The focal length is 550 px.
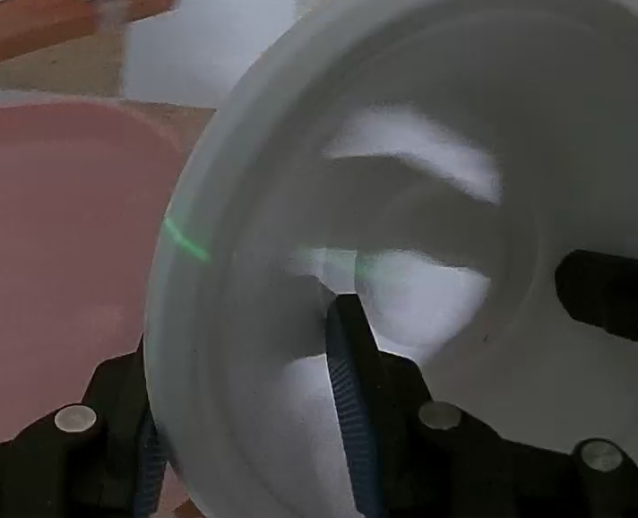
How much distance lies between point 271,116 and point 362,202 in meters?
0.061

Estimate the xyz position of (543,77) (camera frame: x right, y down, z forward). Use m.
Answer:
(0.055, -0.041, 0.121)

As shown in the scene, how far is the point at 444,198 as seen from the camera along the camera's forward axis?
14.8cm

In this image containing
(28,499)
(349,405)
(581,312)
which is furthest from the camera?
(581,312)

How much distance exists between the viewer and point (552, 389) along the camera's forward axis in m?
0.153

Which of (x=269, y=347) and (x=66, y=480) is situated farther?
(x=269, y=347)

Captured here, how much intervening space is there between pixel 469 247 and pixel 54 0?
0.191 meters

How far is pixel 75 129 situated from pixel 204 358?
13.4cm

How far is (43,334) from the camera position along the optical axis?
19.2 centimetres

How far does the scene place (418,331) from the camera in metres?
0.157

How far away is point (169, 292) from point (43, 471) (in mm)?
35

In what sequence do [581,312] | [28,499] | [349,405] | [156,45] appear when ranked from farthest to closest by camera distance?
[156,45] > [581,312] > [349,405] > [28,499]

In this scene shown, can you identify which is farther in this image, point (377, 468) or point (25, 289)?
point (25, 289)

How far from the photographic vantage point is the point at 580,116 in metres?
0.130

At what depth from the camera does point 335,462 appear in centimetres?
13.2

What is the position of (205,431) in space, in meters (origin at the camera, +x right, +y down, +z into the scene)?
(-0.020, 0.033, 0.099)

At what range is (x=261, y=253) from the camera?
0.117 m

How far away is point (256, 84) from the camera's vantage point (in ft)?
0.267

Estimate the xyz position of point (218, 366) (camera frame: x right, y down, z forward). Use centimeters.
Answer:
(-1.9, 2.1, 10.6)

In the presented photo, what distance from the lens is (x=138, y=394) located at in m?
0.094

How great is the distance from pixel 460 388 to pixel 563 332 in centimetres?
3.5

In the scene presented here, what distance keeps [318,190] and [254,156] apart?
0.044 metres

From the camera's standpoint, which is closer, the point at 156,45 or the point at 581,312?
the point at 581,312
